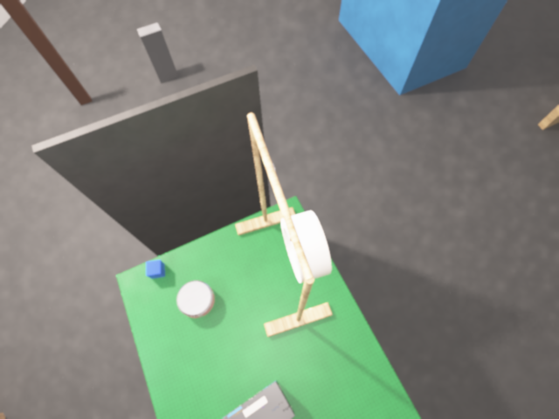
| the can near column 195, row 298 camera depth (feet) | 2.7 |
| the can near column 195, row 298 to the block near column 155, row 269 straight line (feet) | 0.4 |
| camera depth of the block near column 155, row 269 (feet) | 2.8 |
| depth at point column 460, row 6 (feet) | 5.2 |
| estimated 3D distance, point column 422, row 333 to point column 460, row 6 (feet) | 4.9 |
| camera proximity point column 199, row 312 vs point column 533, row 367 | point column 199, row 312 |
